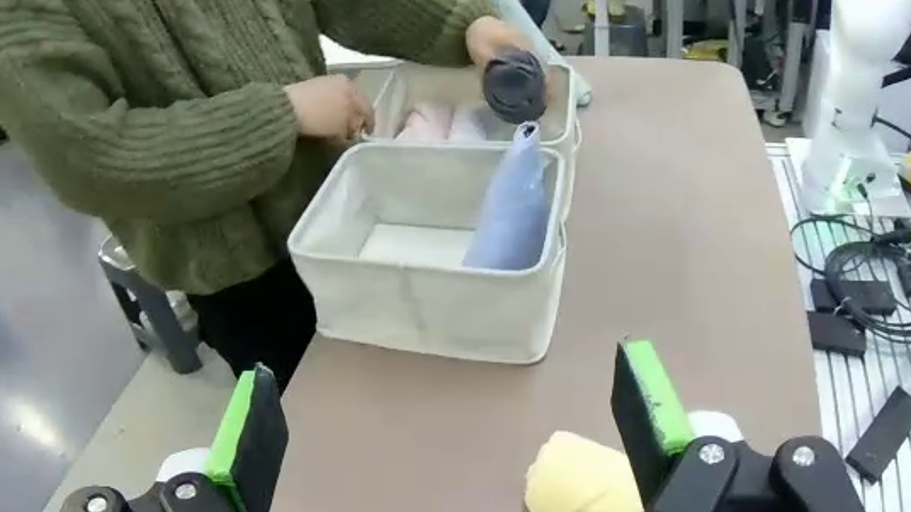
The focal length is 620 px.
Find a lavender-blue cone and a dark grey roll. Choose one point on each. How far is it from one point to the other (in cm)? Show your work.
Lavender-blue cone: pixel (509, 204), depth ≈ 66.3 cm
Dark grey roll: pixel (512, 87), depth ≈ 83.2 cm
Gap in the image plane ≈ 16.5 cm
Depth gap = 83.2 − 66.3 = 16.9 cm
Total distance = √(gap in the image plane² + depth gap²) = √(16.5² + 16.9²) = 23.6 cm
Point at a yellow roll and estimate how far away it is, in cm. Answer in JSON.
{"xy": [605, 490], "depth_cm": 44.5}
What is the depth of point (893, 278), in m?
0.750
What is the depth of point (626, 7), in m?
2.800
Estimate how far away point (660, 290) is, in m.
0.693
